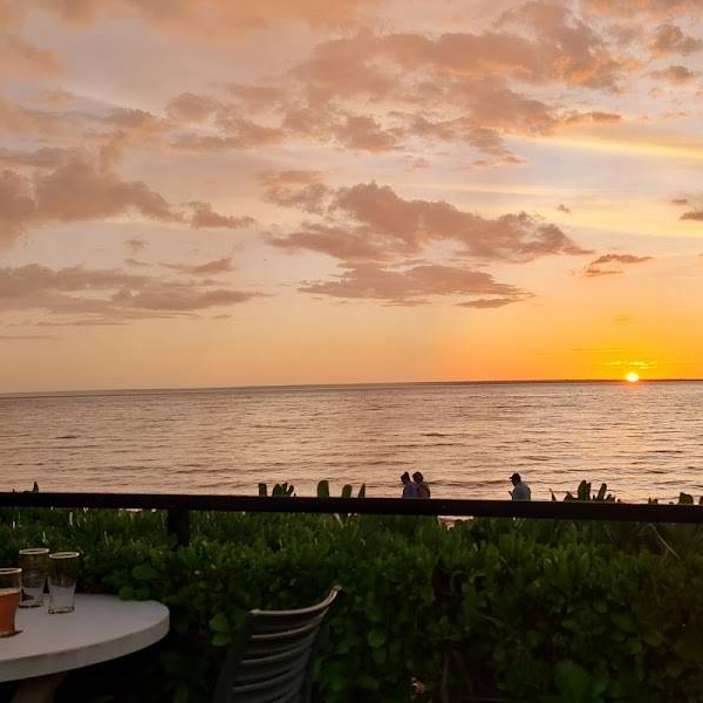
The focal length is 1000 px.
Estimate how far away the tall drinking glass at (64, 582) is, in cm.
373.0
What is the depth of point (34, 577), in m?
3.88
